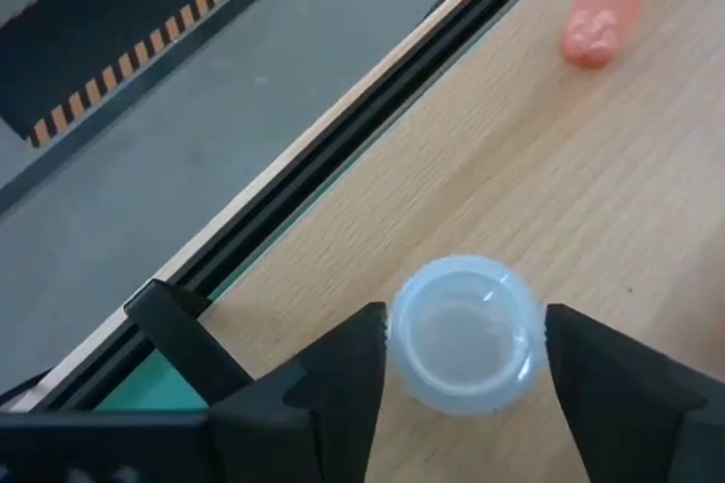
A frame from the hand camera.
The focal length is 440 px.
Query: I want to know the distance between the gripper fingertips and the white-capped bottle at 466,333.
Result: Approx. 6 mm.
